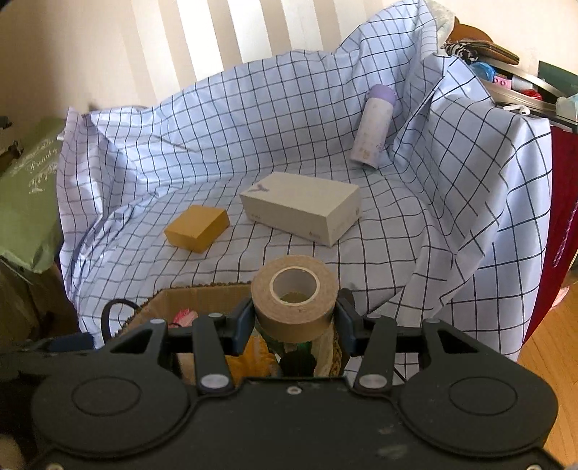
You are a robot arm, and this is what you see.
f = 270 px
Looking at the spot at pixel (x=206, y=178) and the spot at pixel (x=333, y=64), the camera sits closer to the spot at pixel (x=333, y=64).
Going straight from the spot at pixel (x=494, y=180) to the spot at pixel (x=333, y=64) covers 44.6 centimetres.
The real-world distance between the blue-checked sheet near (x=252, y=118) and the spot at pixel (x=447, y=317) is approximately 56.6 centimetres.
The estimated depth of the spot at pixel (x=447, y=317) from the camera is 31.0 centimetres.
